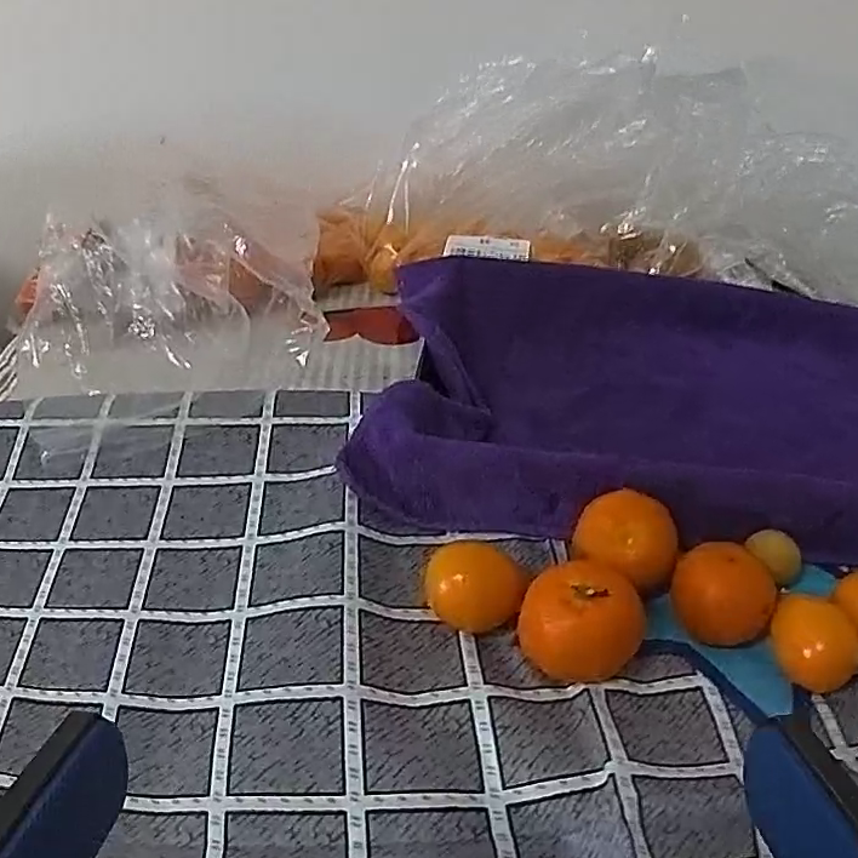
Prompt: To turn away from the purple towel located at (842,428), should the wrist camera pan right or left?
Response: left

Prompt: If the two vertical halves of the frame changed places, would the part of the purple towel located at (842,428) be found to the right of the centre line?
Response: no

